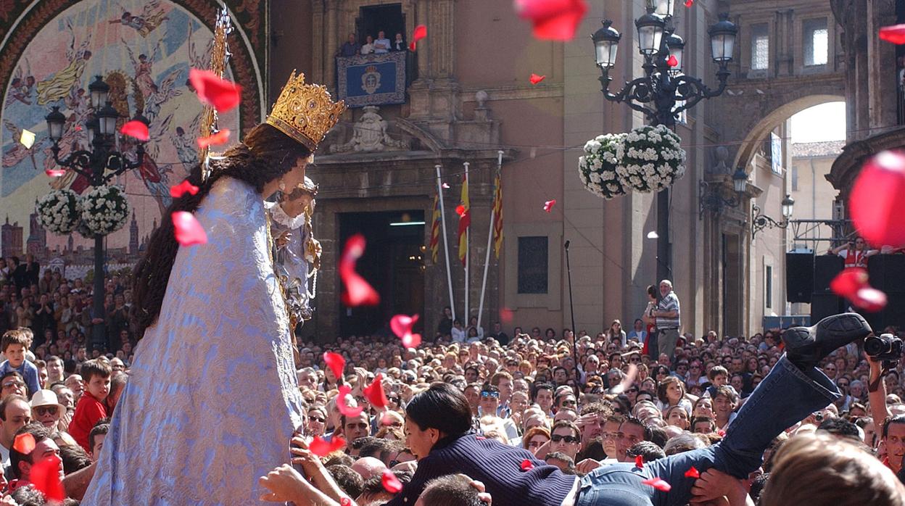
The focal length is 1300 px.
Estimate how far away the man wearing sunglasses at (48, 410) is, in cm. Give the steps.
Edges: (50, 390), (51, 429)
Real size ≈ 25.0 cm
Apparent size = √((51 - 50)² + (429 - 390)²) = 39 px
Depth = focal length × real size / apparent size = 1300 × 25.0 / 39 = 833.3 cm
